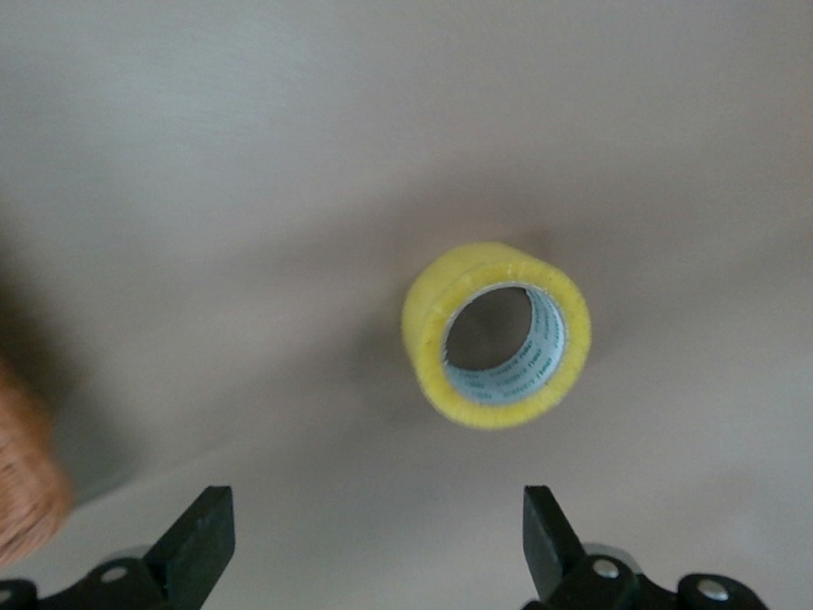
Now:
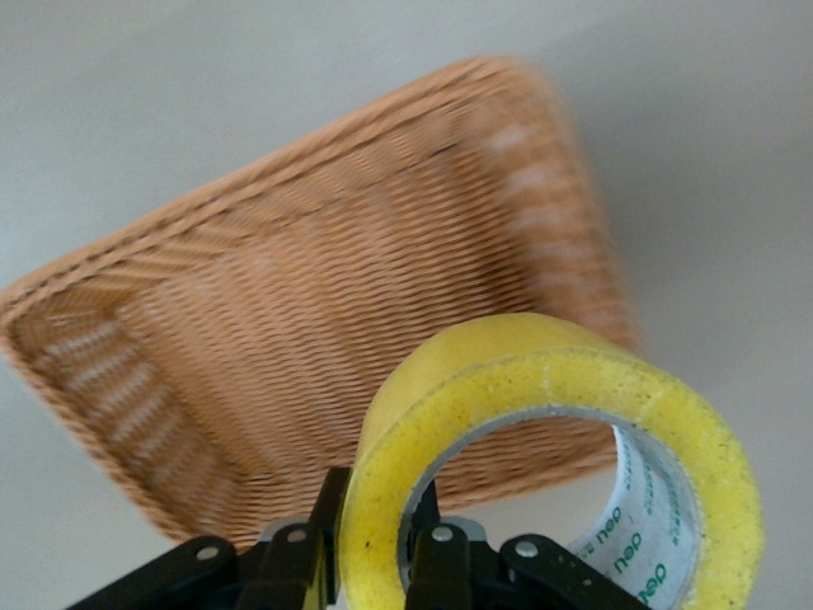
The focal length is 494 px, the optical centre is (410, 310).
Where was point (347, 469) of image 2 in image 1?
on the gripper
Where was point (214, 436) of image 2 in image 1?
out of view
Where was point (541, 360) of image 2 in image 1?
moved
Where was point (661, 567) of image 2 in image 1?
moved
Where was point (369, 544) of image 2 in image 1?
moved
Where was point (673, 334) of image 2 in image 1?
[130, 403]
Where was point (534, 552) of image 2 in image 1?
on the gripper
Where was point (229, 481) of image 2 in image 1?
out of view
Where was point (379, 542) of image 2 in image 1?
moved
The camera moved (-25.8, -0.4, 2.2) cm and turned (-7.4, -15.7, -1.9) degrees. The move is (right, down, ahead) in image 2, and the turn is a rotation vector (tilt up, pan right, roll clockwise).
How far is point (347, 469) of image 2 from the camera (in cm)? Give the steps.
Same point in image 1: it moves with the camera, so can't triangulate
Depth by eye ≈ 16.2 cm
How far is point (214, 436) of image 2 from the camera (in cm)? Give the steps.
Same point in image 1: out of view, so can't triangulate
Depth by eye ≈ 37.5 cm
